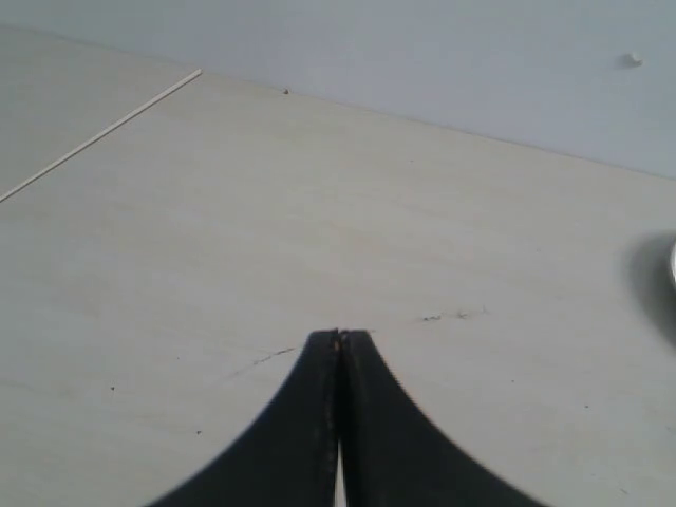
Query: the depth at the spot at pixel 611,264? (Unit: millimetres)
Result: 467 mm.
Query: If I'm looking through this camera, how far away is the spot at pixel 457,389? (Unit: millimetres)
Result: 328 mm.
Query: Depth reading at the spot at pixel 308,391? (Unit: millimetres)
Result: 88 mm.
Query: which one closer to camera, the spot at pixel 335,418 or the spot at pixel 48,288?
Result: The spot at pixel 335,418.
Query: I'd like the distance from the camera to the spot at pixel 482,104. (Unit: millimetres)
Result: 646 mm.
